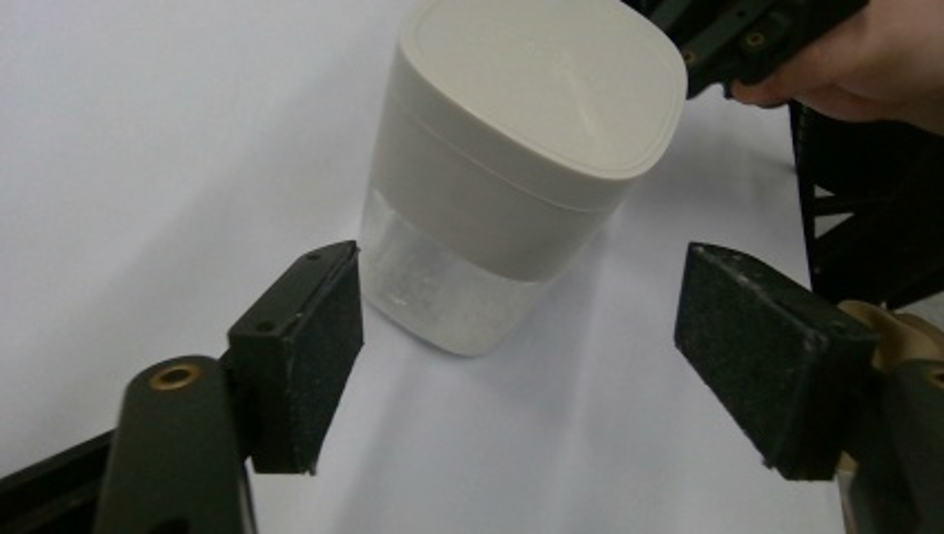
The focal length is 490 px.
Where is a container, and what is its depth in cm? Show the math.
Location: (535, 83)
Edges: (377, 145), (622, 194)
Apparent size = sqrt((622 - 377)^2 + (194 - 145)^2) = 250 px
True size: about 6.8 cm
Depth = focal length * true size / apparent size = 490 * 6.8 / 250 = 13.3 cm
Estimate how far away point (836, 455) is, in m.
0.073
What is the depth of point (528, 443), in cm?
19.0
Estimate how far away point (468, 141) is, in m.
0.117
